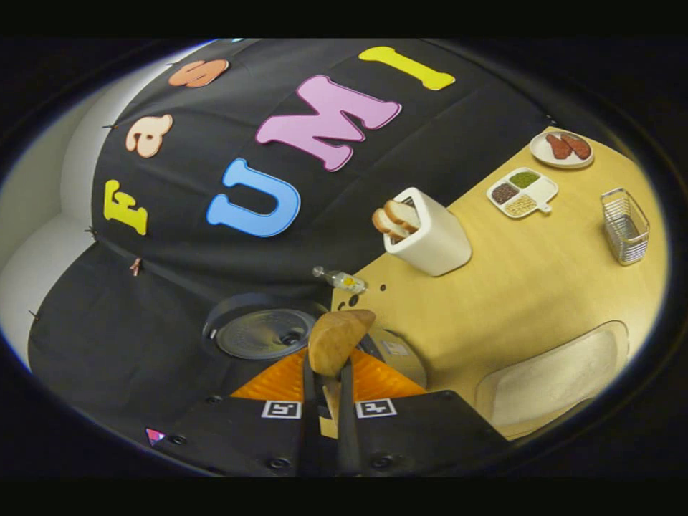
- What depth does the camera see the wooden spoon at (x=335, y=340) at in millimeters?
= 117
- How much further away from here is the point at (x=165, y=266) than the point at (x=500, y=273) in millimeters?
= 409
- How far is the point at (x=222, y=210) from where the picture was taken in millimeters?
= 671
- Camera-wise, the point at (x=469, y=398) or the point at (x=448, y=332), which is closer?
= point at (x=469, y=398)
